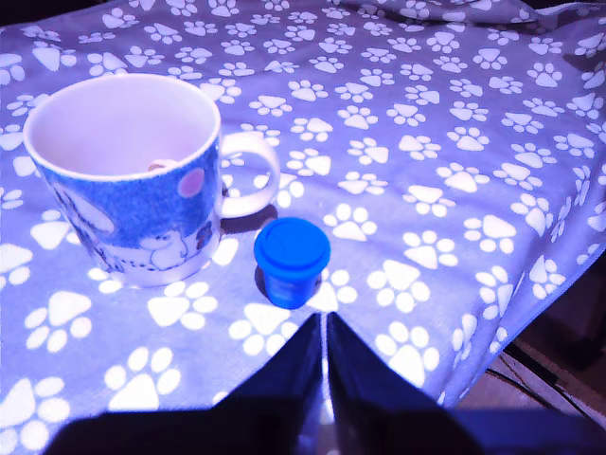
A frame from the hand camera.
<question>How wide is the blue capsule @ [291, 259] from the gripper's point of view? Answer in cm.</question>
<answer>Somewhere near 3.4 centimetres.</answer>
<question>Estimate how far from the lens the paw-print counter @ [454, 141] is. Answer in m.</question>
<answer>That's 0.341 metres.</answer>
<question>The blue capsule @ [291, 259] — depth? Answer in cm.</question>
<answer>It's roughly 19.5 centimetres from the lens.</answer>
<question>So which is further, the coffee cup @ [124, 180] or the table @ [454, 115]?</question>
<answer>That would be the table.</answer>
